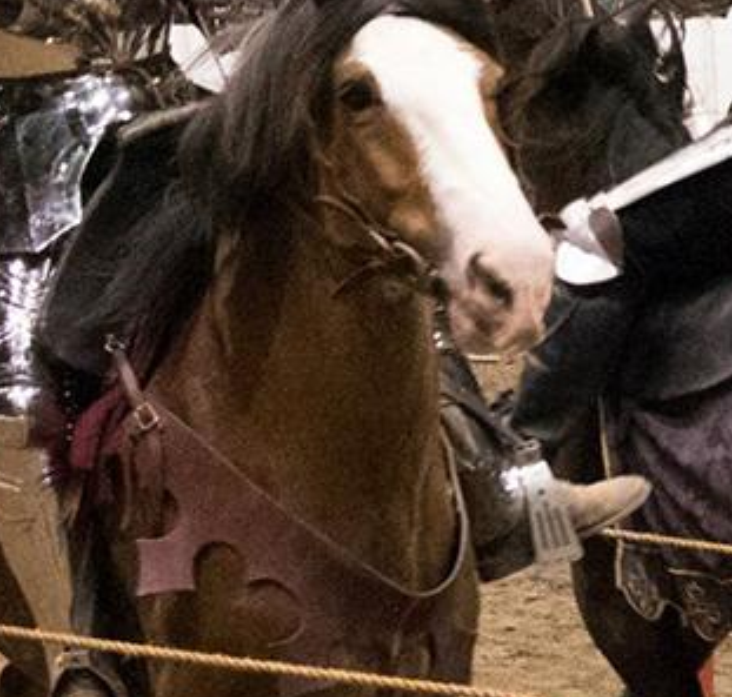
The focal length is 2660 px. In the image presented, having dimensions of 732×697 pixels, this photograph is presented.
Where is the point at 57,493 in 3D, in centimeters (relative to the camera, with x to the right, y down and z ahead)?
(-47, 22, 409)

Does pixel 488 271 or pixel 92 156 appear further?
pixel 92 156

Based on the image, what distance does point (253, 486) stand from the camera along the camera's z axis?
376 cm

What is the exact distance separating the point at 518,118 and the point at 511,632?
2216 mm

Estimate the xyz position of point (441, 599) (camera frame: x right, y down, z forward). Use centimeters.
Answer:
(11, 36, 385)

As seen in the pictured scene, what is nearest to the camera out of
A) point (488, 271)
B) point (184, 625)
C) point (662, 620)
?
point (488, 271)

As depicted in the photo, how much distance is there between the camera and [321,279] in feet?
12.2

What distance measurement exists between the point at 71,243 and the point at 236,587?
0.70m

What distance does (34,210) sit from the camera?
4.32 m

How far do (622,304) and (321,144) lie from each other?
149 cm

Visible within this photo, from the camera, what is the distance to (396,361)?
3.68 meters

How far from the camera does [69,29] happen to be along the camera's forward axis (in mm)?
4008

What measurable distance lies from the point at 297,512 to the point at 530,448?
0.61 metres

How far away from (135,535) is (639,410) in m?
1.32

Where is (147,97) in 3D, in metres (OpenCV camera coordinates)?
(-0.37, -0.42, 4.48)

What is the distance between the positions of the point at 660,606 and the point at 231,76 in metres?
1.69

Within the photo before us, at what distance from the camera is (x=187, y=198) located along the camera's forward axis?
3.99m

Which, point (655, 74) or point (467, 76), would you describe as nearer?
point (467, 76)

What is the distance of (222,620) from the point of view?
149 inches

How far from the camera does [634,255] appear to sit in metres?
4.97

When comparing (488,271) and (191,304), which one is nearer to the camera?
(488,271)

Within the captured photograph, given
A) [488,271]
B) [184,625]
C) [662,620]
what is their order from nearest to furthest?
[488,271], [184,625], [662,620]

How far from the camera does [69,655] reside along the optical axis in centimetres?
406
